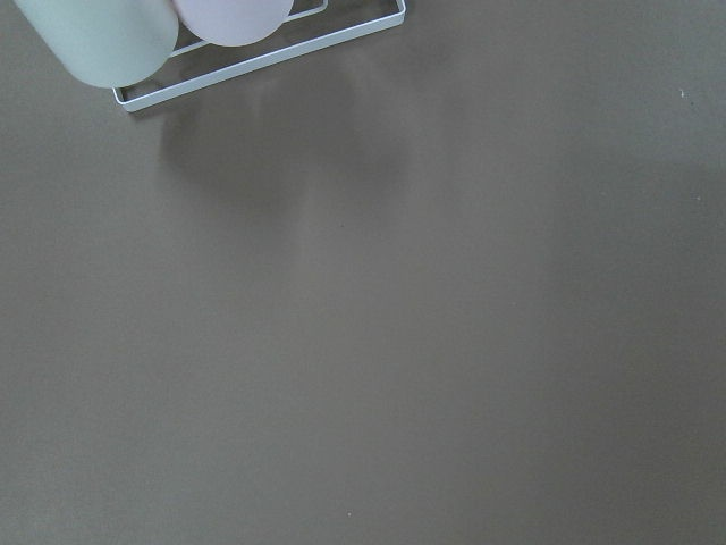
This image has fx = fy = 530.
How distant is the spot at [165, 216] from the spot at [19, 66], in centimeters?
Around 16.6 centimeters, point to point.

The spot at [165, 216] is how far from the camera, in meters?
0.397 meters or so.

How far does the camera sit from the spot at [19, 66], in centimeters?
About 40.6 centimeters.

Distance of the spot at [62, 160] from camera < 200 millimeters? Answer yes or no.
No.

